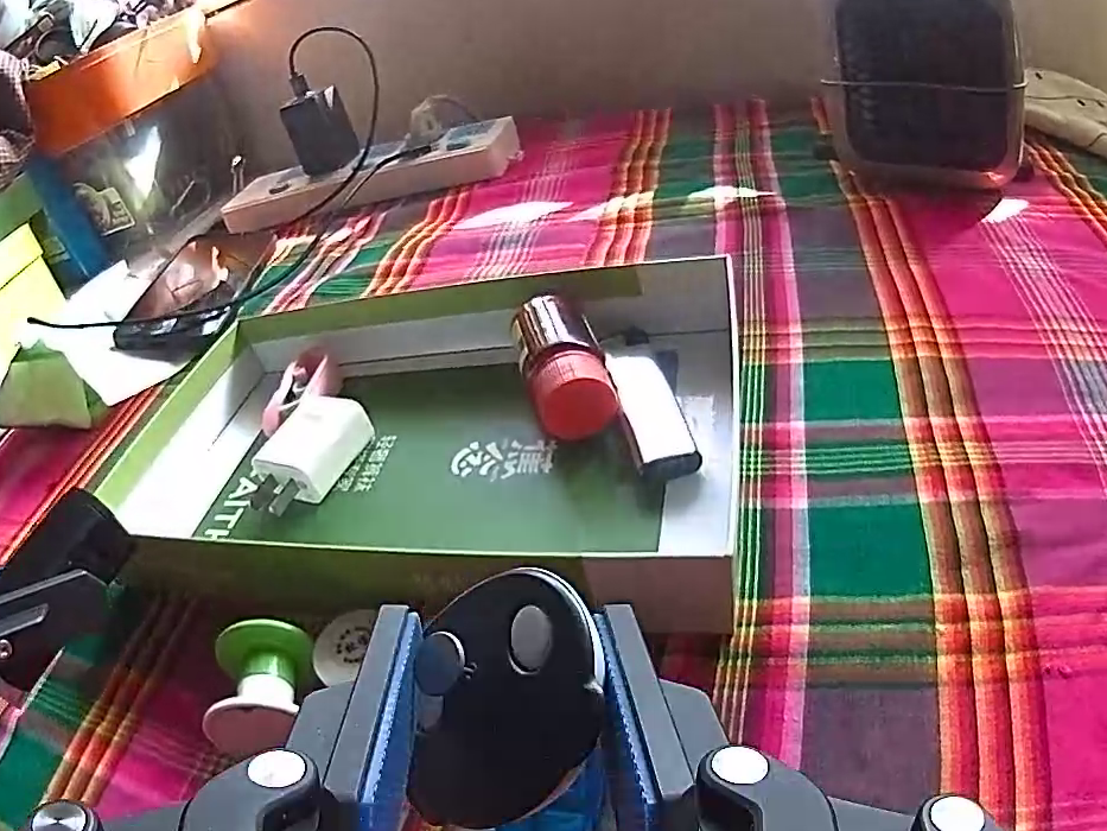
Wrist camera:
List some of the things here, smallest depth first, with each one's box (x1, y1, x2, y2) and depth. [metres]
green cardboard box lid: [91, 256, 738, 632]; 0.265 m
white power adapter: [252, 394, 375, 515]; 0.278 m
pink plastic object: [262, 348, 342, 437]; 0.335 m
white power strip: [221, 116, 521, 233]; 0.497 m
white power adapter: [406, 99, 448, 147]; 0.539 m
black charger: [280, 26, 363, 178]; 0.539 m
orange plant pot: [25, 7, 215, 158]; 0.551 m

